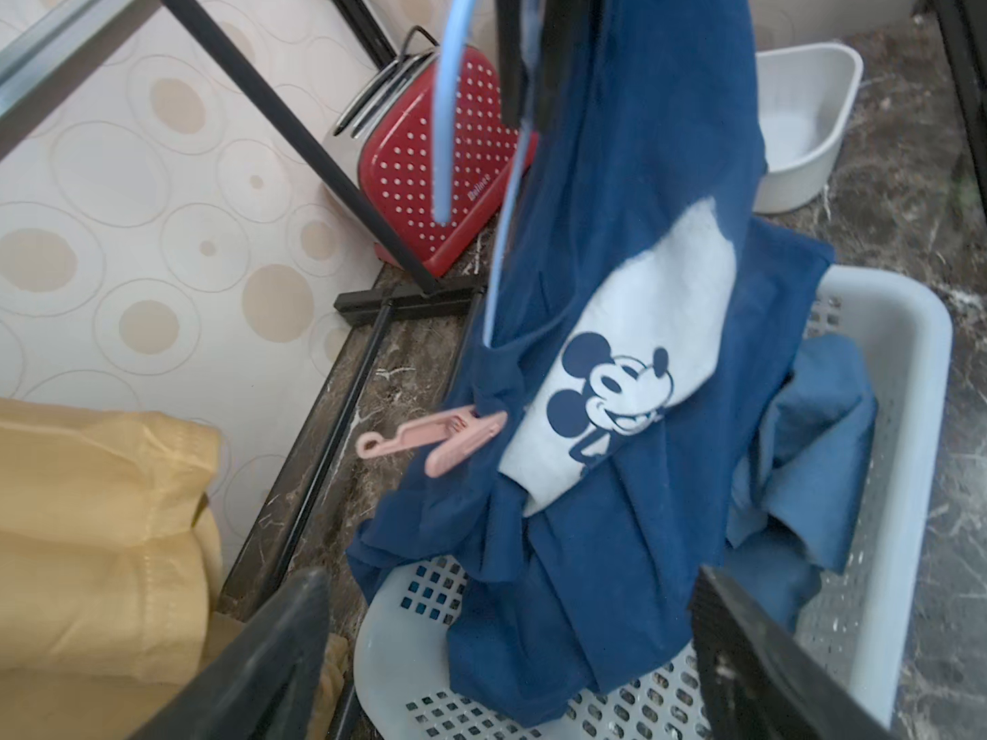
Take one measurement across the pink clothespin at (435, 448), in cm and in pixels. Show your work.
Real span ≈ 3.1 cm
Edge pixels: (426, 415), (443, 474)
Apparent span = √((443 − 426)² + (474 − 415)²) = 61 px
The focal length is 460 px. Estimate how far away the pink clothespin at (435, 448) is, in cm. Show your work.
Depth = focal length × real span / apparent span = 460 × 3.1 / 61 = 23.4 cm
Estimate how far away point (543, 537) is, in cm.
28.9
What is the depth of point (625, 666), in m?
0.261
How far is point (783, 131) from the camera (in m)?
0.496
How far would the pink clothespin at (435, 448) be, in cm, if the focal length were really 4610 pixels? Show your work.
Depth = focal length × real span / apparent span = 4610 × 3.1 / 61 = 234.3 cm
